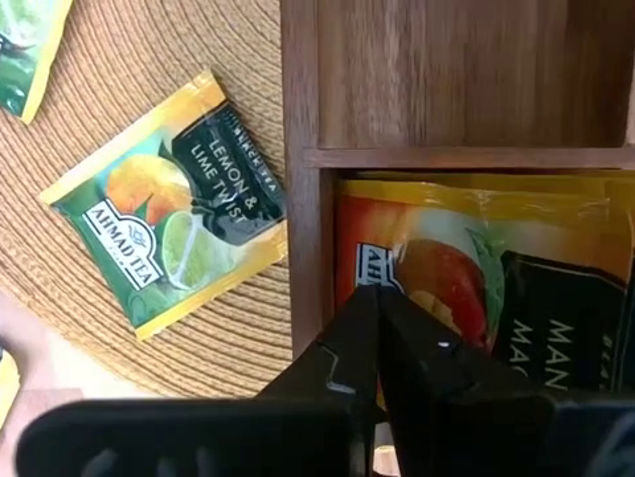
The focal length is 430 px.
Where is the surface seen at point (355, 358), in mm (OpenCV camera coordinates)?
(6, 19, 69)

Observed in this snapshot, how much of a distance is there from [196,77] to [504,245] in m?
0.11

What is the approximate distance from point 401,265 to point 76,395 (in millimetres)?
157

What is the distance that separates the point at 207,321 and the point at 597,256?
0.424ft

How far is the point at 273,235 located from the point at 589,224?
0.10 meters

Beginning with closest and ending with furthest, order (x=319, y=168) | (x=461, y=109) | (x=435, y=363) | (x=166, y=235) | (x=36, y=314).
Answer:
(x=435, y=363)
(x=319, y=168)
(x=461, y=109)
(x=166, y=235)
(x=36, y=314)

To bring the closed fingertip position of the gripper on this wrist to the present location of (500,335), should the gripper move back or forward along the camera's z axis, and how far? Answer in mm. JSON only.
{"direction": "back", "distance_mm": 20}

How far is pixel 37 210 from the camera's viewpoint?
0.549ft

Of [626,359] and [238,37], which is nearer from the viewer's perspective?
[626,359]

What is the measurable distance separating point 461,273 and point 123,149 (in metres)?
0.12

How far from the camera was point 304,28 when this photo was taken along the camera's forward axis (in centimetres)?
10.5

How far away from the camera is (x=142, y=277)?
0.523 ft

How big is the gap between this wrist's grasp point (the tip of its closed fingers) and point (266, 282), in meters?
0.06

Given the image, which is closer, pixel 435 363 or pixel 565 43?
pixel 435 363

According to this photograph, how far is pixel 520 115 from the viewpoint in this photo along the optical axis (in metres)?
0.12

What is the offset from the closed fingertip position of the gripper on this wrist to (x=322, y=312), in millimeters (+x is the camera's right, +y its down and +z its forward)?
(-16, 1, 1)

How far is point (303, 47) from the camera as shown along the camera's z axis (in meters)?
0.10

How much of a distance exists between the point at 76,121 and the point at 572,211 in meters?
0.16

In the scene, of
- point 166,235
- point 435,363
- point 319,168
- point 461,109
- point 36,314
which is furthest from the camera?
point 36,314

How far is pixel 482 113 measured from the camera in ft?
0.41

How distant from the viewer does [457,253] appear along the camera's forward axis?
94 mm

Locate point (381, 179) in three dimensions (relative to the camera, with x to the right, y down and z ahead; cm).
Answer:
(1.6, -1.5, 10.7)

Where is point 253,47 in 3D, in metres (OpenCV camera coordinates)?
(-0.020, -0.062, 0.140)

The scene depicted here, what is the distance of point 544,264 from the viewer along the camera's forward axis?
3.32 inches

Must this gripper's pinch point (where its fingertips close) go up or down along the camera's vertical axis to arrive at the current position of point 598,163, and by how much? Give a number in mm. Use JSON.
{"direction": "up", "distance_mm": 34}

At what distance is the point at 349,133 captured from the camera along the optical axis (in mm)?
129

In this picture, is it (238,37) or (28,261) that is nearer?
(238,37)
